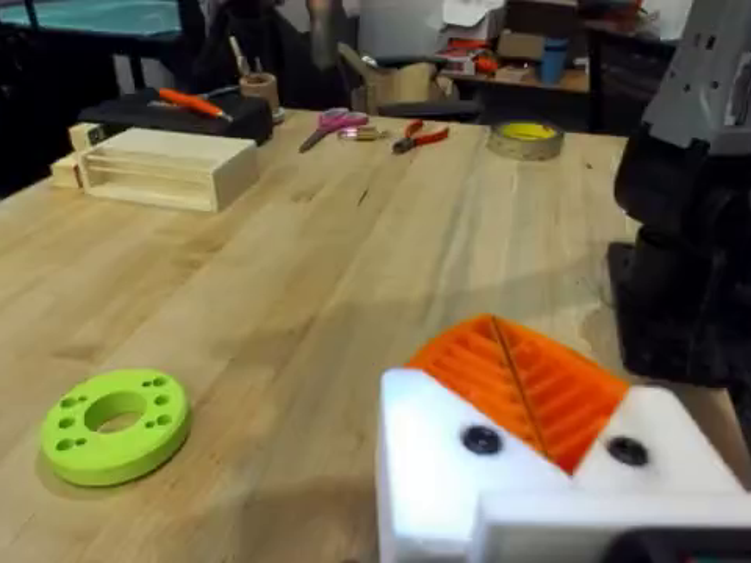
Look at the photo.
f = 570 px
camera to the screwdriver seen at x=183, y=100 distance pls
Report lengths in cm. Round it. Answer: 81 cm
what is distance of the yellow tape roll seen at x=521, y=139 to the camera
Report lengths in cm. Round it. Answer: 80 cm
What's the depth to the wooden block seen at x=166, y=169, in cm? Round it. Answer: 66 cm
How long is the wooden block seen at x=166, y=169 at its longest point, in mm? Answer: 215 mm
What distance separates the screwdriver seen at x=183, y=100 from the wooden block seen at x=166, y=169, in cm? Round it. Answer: 20 cm
